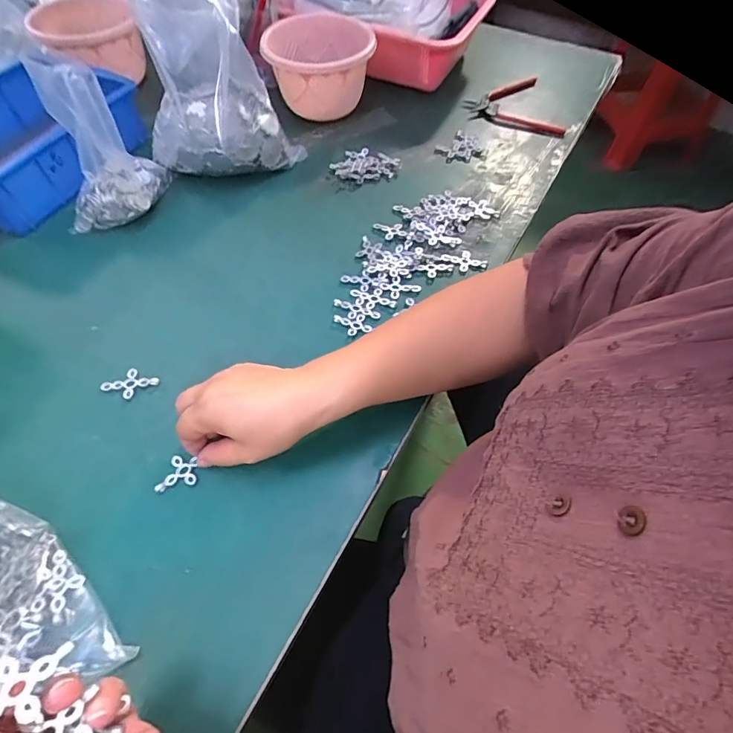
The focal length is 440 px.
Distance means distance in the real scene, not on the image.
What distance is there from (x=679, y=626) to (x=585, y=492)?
0.215 ft

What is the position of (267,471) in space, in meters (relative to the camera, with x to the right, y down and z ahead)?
(-0.080, 0.085, 0.360)

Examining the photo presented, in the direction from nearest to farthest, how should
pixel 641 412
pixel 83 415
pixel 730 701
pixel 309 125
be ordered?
1. pixel 730 701
2. pixel 641 412
3. pixel 83 415
4. pixel 309 125

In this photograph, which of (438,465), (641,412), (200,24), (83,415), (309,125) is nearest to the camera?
(641,412)

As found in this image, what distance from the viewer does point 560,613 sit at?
18.7 cm

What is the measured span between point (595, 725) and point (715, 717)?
0.037 metres

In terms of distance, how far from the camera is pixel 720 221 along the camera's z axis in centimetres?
24.4

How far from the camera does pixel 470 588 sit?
22.5cm

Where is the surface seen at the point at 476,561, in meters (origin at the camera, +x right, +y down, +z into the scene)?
(0.058, 0.103, 0.234)

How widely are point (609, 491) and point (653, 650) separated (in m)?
0.065

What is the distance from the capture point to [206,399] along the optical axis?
0.311 metres

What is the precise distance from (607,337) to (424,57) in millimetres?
552

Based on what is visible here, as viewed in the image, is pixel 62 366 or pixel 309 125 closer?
pixel 62 366

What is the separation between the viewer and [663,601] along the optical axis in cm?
16.8

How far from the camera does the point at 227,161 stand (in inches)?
20.01

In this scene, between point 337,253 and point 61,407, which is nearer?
point 61,407

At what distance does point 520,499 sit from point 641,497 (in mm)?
60

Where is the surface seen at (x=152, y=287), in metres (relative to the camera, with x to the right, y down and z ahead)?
(-0.221, -0.081, 0.457)

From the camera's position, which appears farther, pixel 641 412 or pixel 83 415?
pixel 83 415

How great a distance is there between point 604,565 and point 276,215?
18.89 inches

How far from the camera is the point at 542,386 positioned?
271 millimetres

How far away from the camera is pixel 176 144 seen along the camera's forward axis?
1.658 feet

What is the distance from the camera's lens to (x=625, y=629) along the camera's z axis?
170 mm
